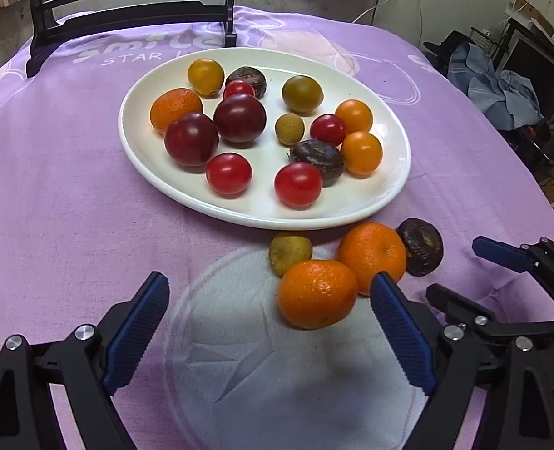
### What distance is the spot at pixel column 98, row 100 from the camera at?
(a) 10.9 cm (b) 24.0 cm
(b)

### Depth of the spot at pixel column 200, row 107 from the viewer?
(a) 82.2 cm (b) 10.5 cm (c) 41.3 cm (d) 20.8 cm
(d)

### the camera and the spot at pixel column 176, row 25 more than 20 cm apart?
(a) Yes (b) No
(a)

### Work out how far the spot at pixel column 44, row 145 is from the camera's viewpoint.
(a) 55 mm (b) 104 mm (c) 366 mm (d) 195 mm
(d)

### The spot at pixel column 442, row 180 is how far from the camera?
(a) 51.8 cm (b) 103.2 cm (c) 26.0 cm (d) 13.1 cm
(c)

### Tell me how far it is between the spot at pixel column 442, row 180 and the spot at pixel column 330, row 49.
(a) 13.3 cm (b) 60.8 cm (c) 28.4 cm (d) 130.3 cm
(c)

